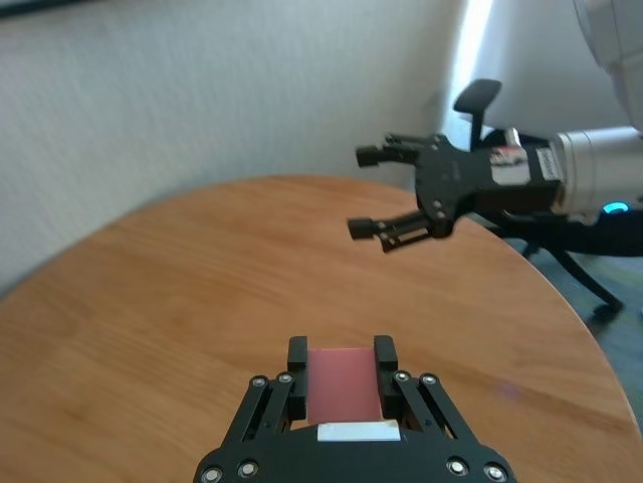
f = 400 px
**Question:** What distance separates the dark stand at (579, 272) from the camera?
[A] 191.0 cm
[B] 60.1 cm
[C] 88.4 cm
[D] 129.9 cm
**Answer:** D

**Question:** Tell me the distance from the camera to point (490, 327).
[A] 23.3 cm
[B] 36.0 cm
**Answer:** B

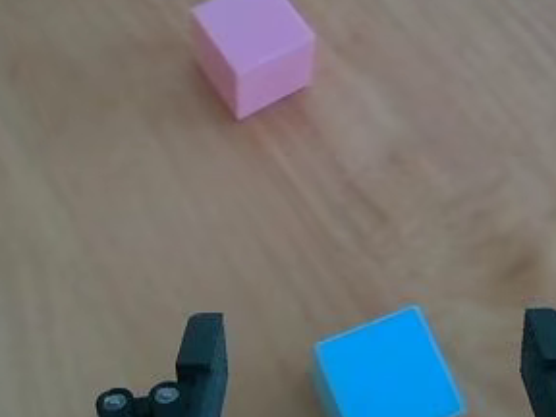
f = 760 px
**Question:** What distance separates point (226, 278) from the camera?
[A] 24.2 cm
[B] 47.9 cm
**Answer:** A

**Question:** Tell me the distance from the camera to the light blue cube at (385, 381).
[A] 41.6 cm
[B] 87.2 cm
[C] 19.9 cm
[D] 9.5 cm
**Answer:** C

